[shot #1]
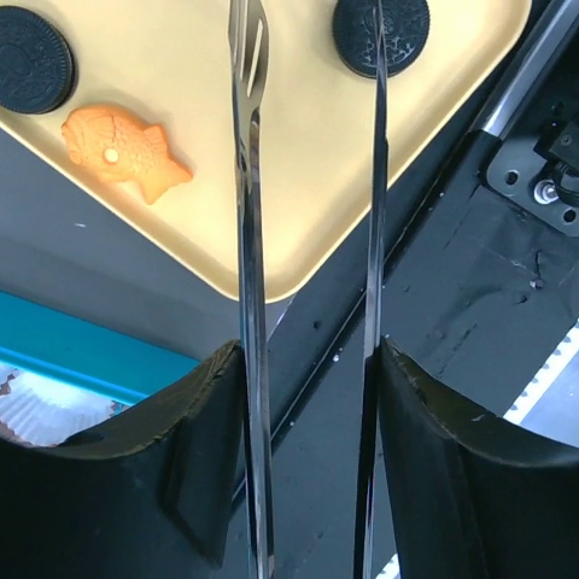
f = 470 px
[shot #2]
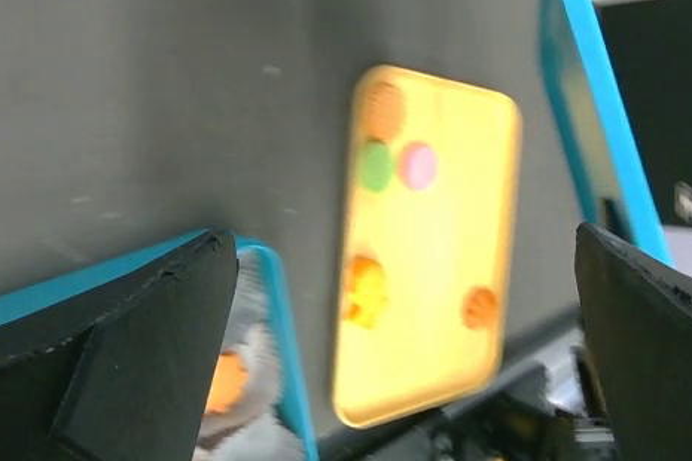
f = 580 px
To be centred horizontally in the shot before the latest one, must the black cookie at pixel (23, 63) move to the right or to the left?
Right.
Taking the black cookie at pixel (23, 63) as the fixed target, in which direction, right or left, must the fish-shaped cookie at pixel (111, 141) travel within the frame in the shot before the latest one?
Left.
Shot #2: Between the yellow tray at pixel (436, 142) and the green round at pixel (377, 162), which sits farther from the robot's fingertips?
The yellow tray.
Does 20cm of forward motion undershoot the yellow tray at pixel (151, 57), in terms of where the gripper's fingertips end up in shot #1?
No.
